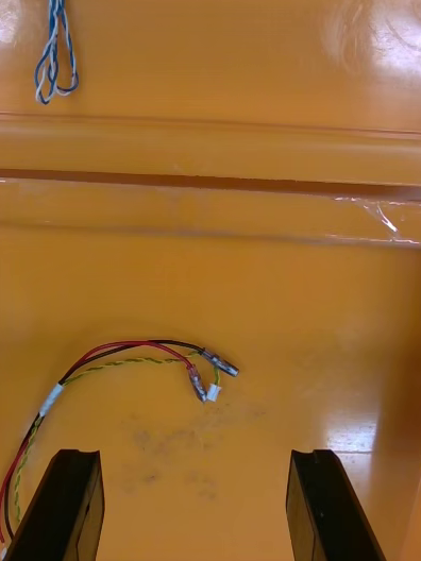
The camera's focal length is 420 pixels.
Of pixel (177, 371) and pixel (309, 238), which is a longer way from the camera? Pixel (177, 371).
How far off is pixel (382, 109) from whoever took this picture in inches? Roughly is fine. 8 inches.
Verify: pixel (327, 257) has smaller depth from the camera than pixel (73, 118). No.
